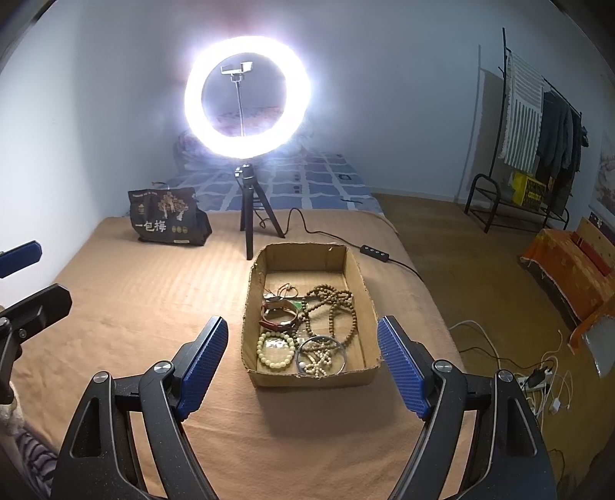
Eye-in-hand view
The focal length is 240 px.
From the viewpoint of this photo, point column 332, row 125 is 1.50 m away.
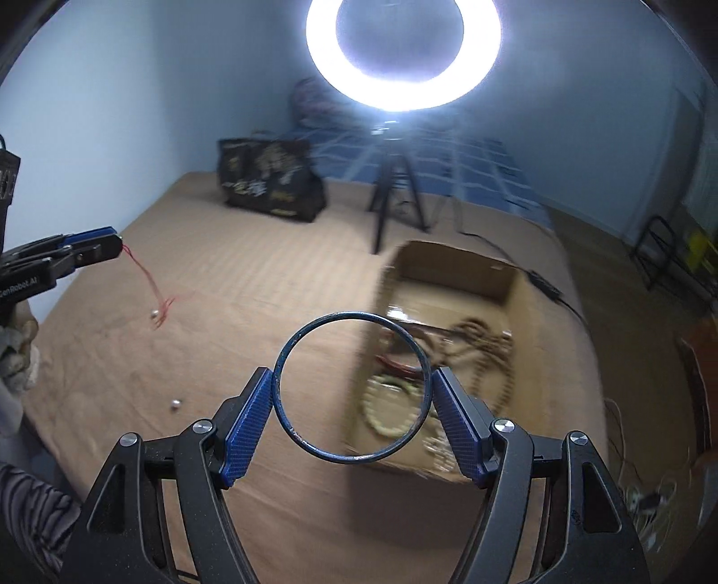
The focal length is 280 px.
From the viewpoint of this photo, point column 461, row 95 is 0.25 m away.
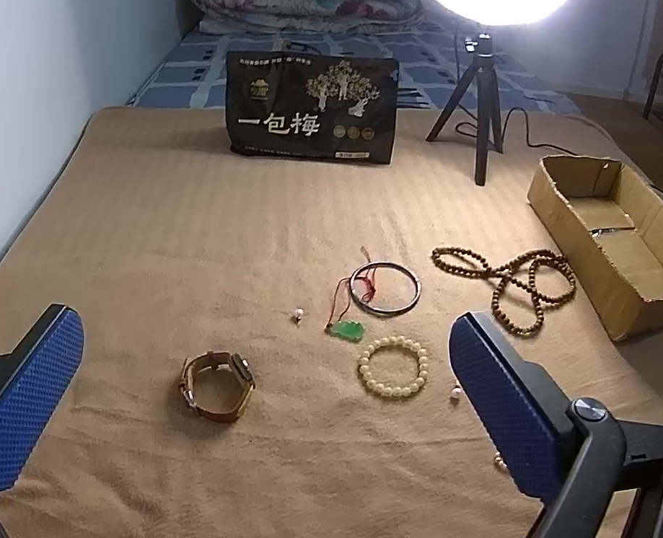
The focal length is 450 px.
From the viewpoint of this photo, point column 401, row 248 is 0.48 m away.
